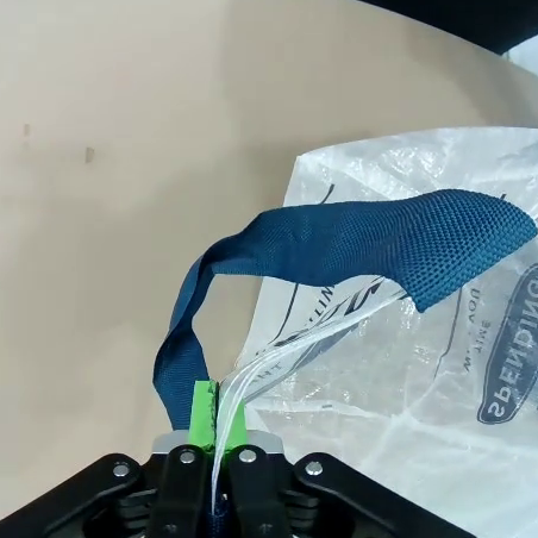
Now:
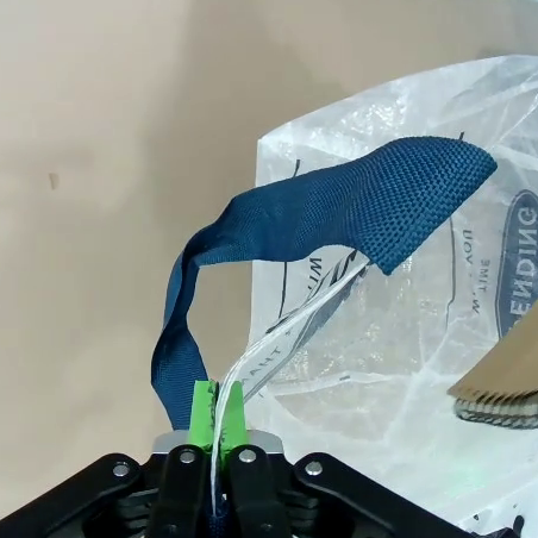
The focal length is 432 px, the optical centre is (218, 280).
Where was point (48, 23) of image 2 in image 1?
[120, 6]
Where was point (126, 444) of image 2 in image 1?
[97, 434]
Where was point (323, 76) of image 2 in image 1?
[366, 119]
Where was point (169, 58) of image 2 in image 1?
[226, 68]
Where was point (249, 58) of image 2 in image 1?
[301, 86]
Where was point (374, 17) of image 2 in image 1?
[425, 74]
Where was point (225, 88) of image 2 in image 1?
[273, 109]
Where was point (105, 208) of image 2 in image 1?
[132, 195]
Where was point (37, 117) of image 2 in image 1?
[88, 91]
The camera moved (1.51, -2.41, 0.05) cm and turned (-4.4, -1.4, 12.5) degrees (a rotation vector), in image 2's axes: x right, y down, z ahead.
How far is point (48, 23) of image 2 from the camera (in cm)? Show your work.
In image 1: (120, 6)
Lens distortion: too large to triangulate
Depth by eye ≈ 33.3 cm
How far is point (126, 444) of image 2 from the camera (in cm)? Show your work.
In image 1: (97, 434)
Lens distortion: too large to triangulate
Depth by eye ≈ 39.8 cm
